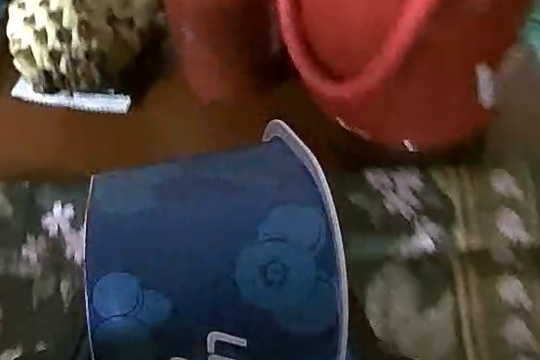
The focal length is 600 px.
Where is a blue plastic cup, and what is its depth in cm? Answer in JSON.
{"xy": [217, 307], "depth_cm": 9.9}
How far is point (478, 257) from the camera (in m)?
0.23
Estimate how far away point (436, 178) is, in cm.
23.9
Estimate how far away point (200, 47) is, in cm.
27.0
